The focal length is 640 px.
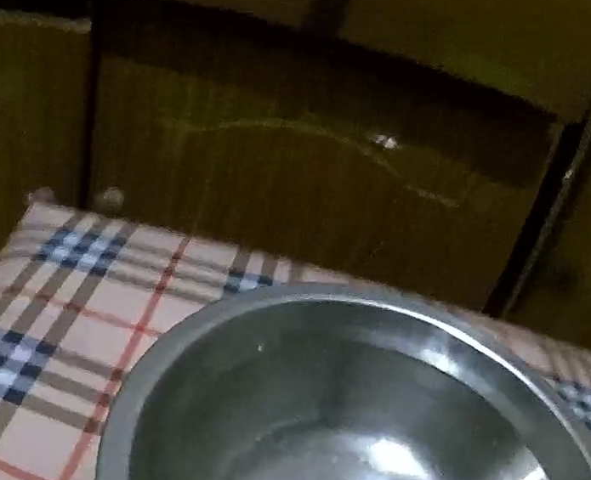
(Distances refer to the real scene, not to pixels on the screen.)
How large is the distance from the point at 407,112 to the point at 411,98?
0.011 metres

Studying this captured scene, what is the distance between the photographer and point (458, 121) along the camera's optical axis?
477 mm

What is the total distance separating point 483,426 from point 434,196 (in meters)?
0.316

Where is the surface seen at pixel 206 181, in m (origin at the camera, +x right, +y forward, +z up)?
(-0.072, 0.526, 0.049)

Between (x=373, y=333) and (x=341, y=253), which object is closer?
(x=373, y=333)

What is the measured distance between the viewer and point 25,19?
463 millimetres

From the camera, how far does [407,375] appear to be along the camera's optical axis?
221 millimetres

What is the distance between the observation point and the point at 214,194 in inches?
20.87

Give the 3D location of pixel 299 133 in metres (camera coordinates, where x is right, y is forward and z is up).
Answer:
(0.006, 0.498, 0.084)

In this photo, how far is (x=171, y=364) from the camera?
0.175m

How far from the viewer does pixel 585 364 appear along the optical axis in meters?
0.381

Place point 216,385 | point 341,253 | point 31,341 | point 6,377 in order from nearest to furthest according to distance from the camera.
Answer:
point 216,385, point 6,377, point 31,341, point 341,253

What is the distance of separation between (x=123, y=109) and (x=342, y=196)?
190mm

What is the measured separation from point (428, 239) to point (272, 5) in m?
0.223

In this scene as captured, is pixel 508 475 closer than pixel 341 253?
Yes

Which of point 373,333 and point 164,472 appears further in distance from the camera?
point 373,333

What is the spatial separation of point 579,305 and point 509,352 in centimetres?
34.6

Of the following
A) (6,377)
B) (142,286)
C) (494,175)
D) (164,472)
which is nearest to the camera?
(164,472)

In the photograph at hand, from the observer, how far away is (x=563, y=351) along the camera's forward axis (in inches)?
15.31

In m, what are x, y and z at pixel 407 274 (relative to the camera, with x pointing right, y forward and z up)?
(0.096, 0.538, -0.027)

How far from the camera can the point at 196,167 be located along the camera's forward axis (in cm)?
52.1

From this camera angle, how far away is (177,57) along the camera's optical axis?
0.480 m
